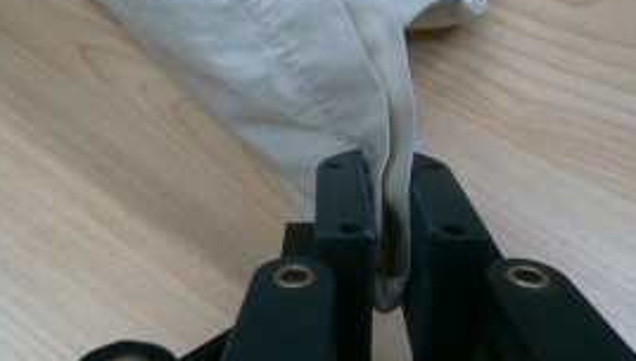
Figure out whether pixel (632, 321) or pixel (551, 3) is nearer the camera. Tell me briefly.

Pretty sure it's pixel (632, 321).

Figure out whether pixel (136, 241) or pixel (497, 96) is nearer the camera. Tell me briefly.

Pretty sure it's pixel (136, 241).

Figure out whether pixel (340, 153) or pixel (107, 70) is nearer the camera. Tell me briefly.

Pretty sure it's pixel (340, 153).

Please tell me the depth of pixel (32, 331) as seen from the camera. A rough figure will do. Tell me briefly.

It's 5 in away.

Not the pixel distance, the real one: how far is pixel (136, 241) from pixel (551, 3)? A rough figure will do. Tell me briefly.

It's about 7 in.

